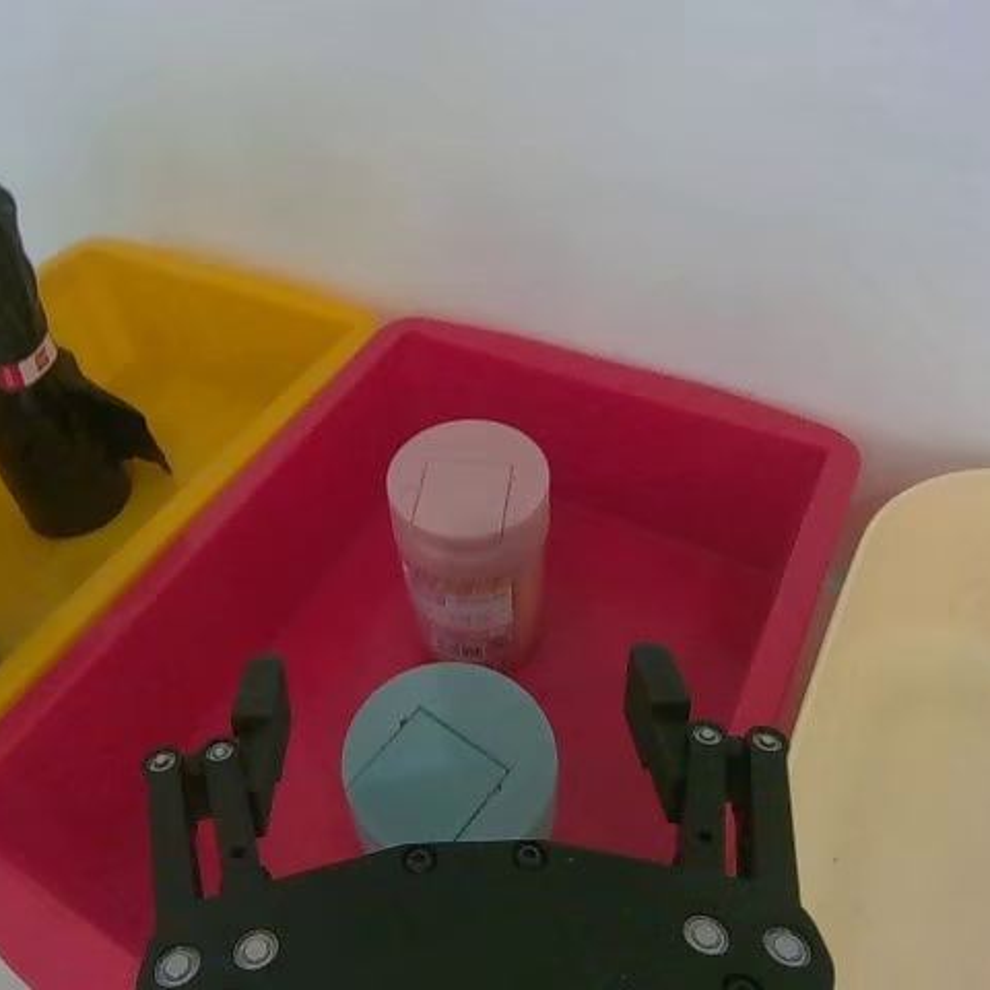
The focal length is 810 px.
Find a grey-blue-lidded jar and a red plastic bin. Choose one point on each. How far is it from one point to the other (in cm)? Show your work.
Grey-blue-lidded jar: pixel (446, 770), depth: about 18.3 cm
Red plastic bin: pixel (669, 599), depth: about 30.4 cm
Gap in the image plane: about 9.0 cm
Depth gap = 30.4 - 18.3 = 12.1 cm
Total distance = sqrt(gap in the image plane^2 + depth gap^2) = sqrt(9.0^2 + 12.1^2) = 15.1 cm
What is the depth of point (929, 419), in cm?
26.2
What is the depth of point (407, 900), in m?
0.10
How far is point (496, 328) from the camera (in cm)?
33.4
